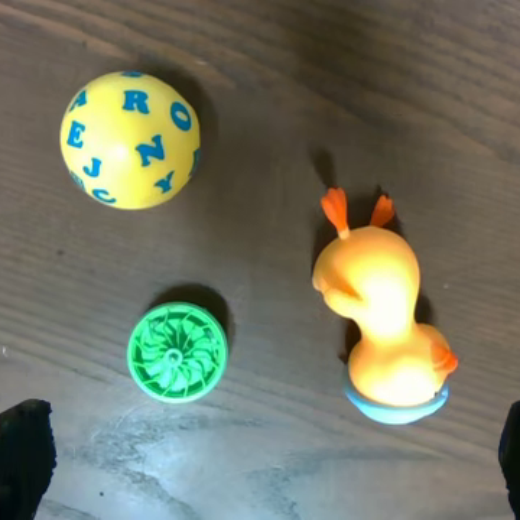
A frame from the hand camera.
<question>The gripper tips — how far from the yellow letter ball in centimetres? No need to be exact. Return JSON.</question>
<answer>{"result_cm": 15}</answer>
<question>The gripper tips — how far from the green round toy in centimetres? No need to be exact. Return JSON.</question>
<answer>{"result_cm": 15}</answer>
